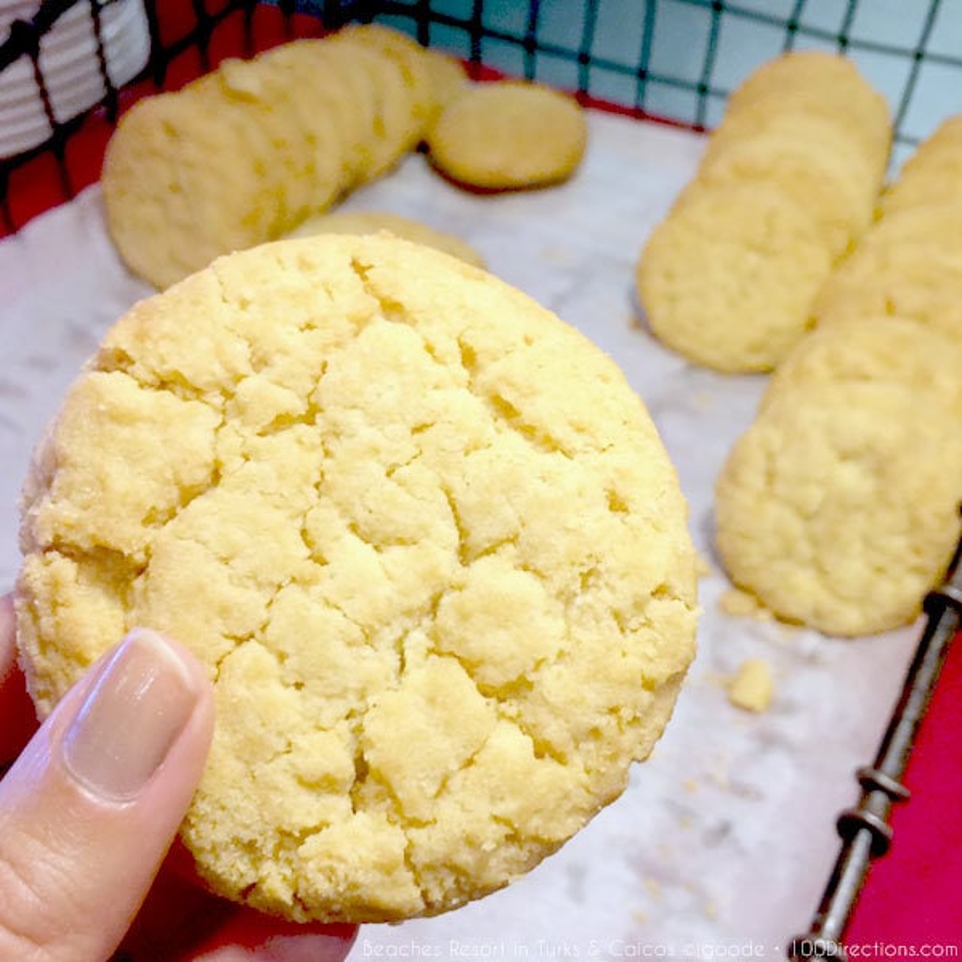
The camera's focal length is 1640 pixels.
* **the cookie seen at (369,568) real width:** 6.1 cm
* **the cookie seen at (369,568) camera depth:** 14.7 cm
